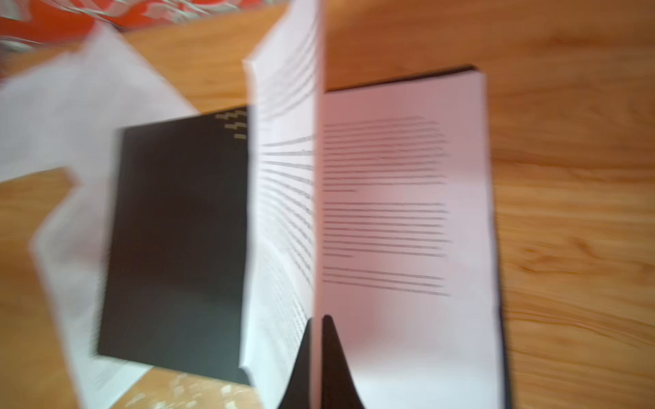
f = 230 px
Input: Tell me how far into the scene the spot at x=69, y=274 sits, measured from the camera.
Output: Around 13.9 inches.
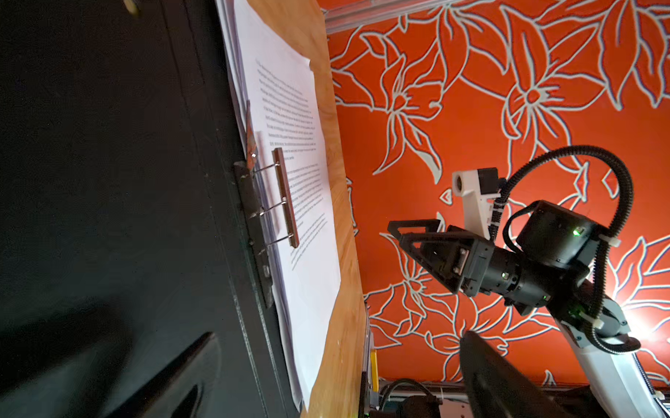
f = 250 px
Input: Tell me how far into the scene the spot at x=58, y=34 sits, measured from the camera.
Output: Around 3.0 inches.
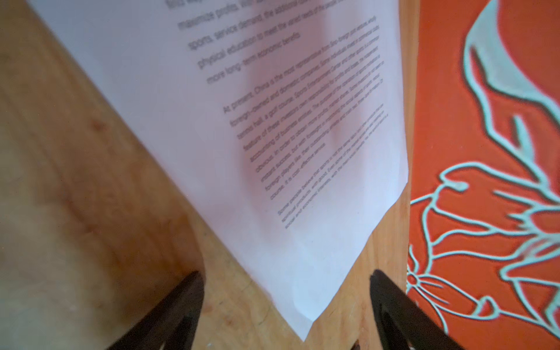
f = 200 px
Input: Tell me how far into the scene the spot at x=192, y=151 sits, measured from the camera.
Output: Around 3.3 inches.
